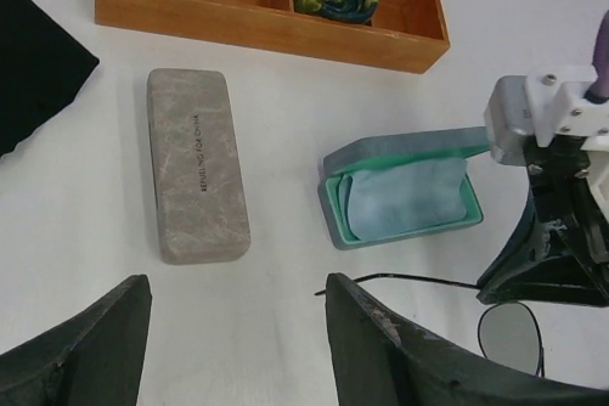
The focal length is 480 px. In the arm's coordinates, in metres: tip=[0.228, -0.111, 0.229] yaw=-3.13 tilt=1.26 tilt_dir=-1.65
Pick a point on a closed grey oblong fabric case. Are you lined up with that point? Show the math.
Closed grey oblong fabric case: pixel (196, 163)
Going straight down, the gripper lands at: (157, 353)
Gap right in the image ≈ 0.019 m
Gap up in the image ≈ 0.140 m
Image right, in the arm's axes = (cos(yaw), sin(yaw)) = (cos(-3.13), sin(-3.13)) = (-1.000, -0.012)
Image up, in the arm's axes = (-sin(yaw), cos(yaw)) = (0.012, -1.000)
Move = gap right * image right + gap up * image up = 0.019 * (-1.000, -0.012) + 0.140 * (0.012, -1.000) = (-0.017, -0.140) m
Target = tip + move = (0.228, -0.111) + (-0.017, -0.140) = (0.211, -0.251) m
Distance to move = sqrt((-0.017)^2 + (-0.140)^2) = 0.141 m
Lined up (within 0.02 m)? 0.141 >= 0.02, so no
